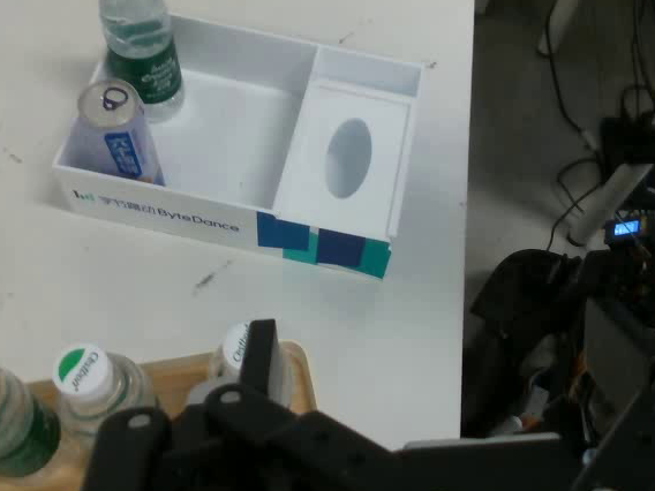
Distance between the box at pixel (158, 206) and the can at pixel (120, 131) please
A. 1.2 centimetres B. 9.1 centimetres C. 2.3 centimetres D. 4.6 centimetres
B.
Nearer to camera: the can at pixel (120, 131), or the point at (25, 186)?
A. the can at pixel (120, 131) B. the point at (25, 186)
A.
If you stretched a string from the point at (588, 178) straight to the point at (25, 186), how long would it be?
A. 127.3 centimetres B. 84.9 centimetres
A.
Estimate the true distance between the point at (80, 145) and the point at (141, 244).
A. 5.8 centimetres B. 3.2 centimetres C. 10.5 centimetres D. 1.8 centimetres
C.
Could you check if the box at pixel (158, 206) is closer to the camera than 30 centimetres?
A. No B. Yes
A.
